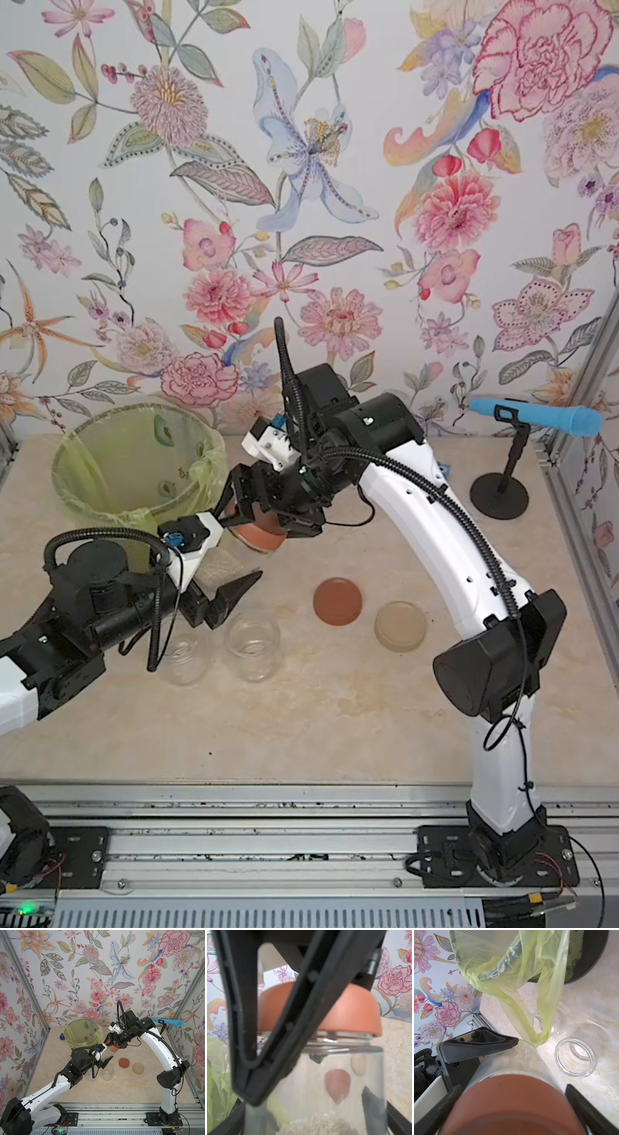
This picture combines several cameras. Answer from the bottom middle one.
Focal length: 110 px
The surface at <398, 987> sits 54 centimetres from the camera.
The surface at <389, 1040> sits 46 centimetres from the camera.
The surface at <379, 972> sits 56 centimetres from the camera.
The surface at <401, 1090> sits 32 centimetres from the camera.
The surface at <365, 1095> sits 6 centimetres from the camera.
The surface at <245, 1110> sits 7 centimetres from the camera.
